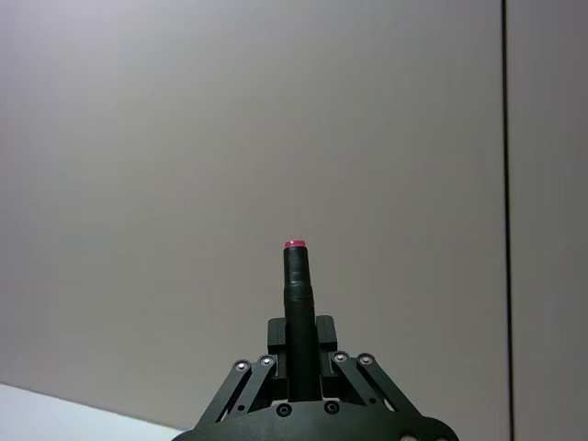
Which is farther out, pixel (279, 27) or pixel (36, 60)?
Answer:
Pixel (36, 60), by depth.
Can you tell how far pixel (309, 110) is from the camera in millimetres?
Answer:
I'd say 390 millimeters.
Which is closer to where the photo was taken from, pixel (435, 148) or pixel (336, 265)?
Answer:
Pixel (435, 148) is closest.
In terms of depth, which comes first from the camera: pixel (189, 102) or pixel (506, 424)?
Answer:
Pretty sure it's pixel (506, 424).
I want to know how far pixel (506, 424) is from pixel (189, 102). Use millimetres.
Answer:
Estimated: 491 millimeters.
